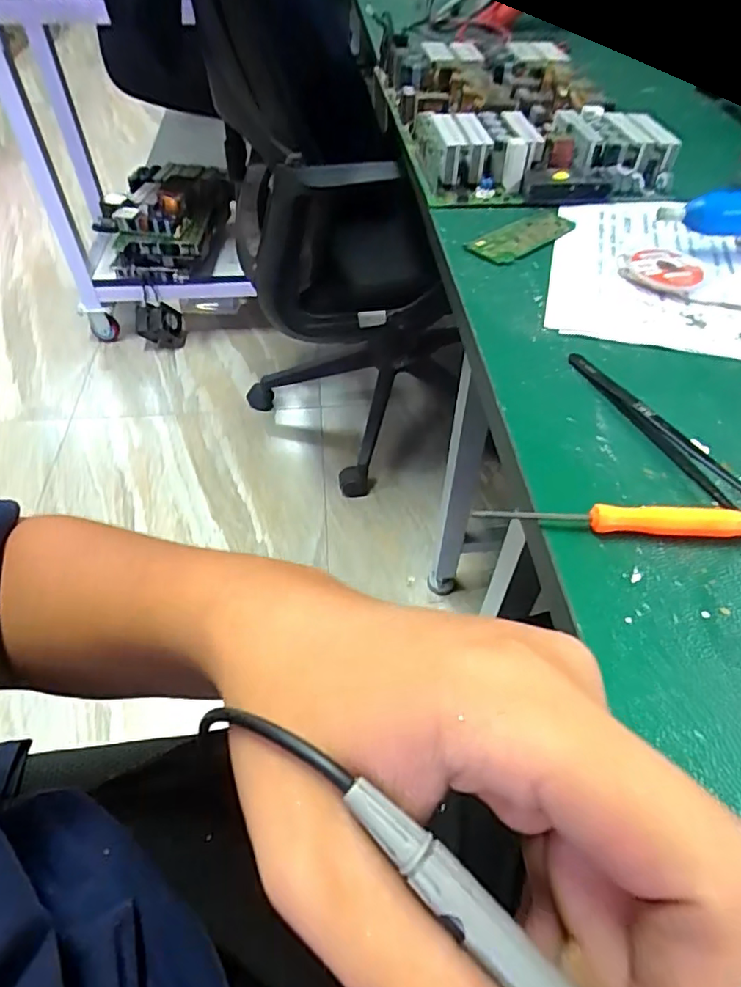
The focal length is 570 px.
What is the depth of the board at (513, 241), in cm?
40.1
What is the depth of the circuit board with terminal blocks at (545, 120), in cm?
53.2
